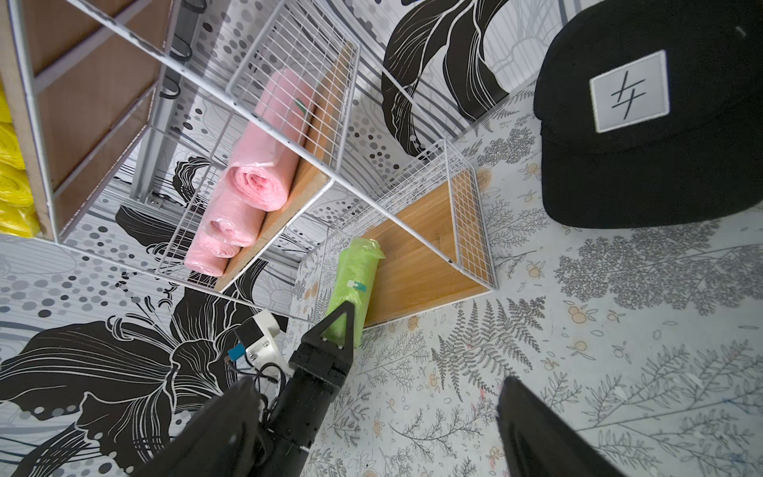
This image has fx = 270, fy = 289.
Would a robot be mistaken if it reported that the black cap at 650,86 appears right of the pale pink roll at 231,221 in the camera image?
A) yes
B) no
B)
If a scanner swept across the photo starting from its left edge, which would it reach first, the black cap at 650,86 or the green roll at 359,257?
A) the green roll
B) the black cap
A)
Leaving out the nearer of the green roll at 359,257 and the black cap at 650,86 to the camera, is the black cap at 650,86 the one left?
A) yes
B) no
B)
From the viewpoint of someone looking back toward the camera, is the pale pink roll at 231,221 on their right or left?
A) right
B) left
A)
